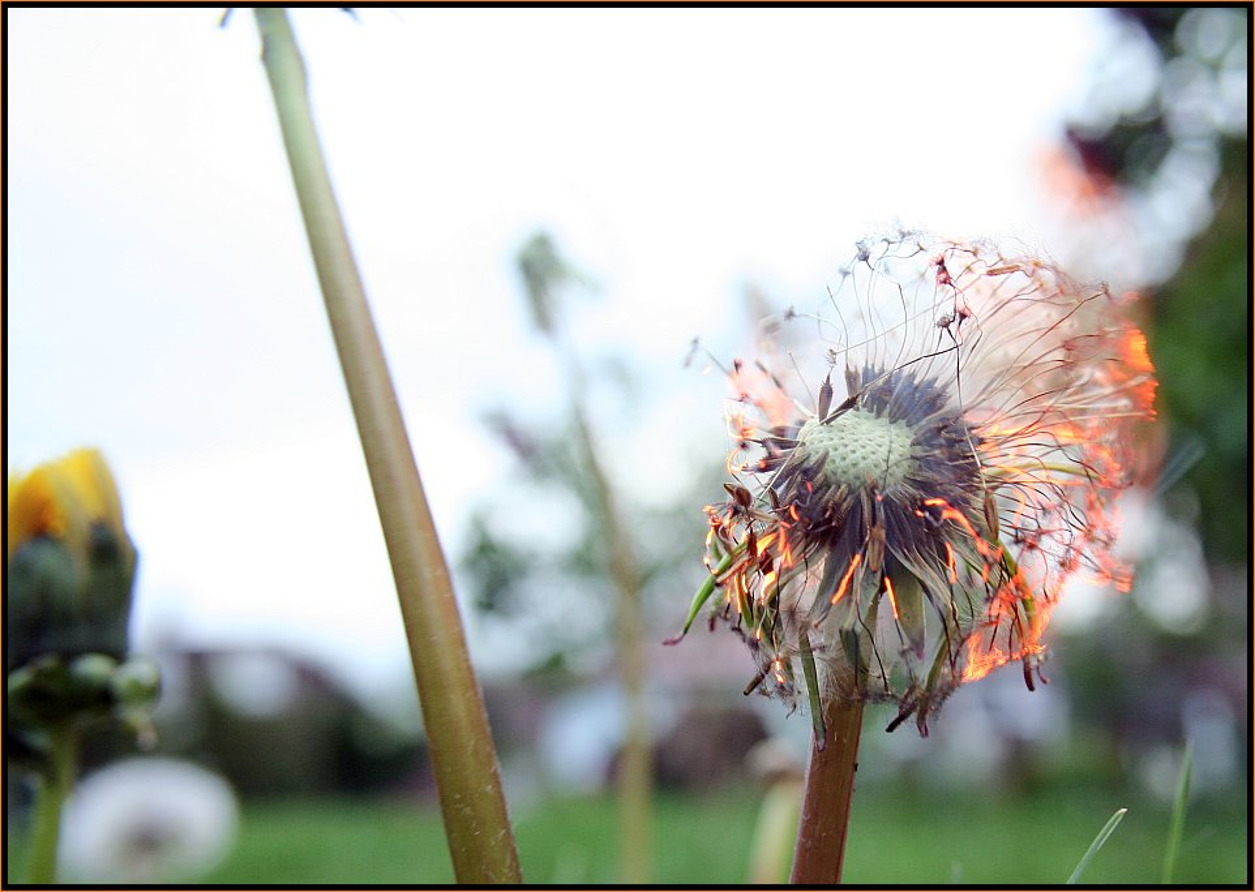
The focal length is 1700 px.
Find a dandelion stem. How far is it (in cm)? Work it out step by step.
Position in the image: (829, 797)
Opposite edges: (813, 884), (844, 703)
Apparent span = sqrt((844 - 813)^2 + (884 - 703)^2) = 184 px
True span ≈ 1.7 cm
Distance = focal length * true span / apparent span = 1700 * 1.7 / 184 = 15.7 cm
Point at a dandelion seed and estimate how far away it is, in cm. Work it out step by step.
Position in the image: (929, 472)
Opposite edges: (776, 691), (1062, 273)
Apparent span = sqrt((1062 - 776)^2 + (691 - 273)^2) = 506 px
True span ≈ 5.0 cm
Distance = focal length * true span / apparent span = 1700 * 5.0 / 506 = 16.8 cm
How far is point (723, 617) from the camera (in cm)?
16.5
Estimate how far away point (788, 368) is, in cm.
17.3
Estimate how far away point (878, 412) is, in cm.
16.7
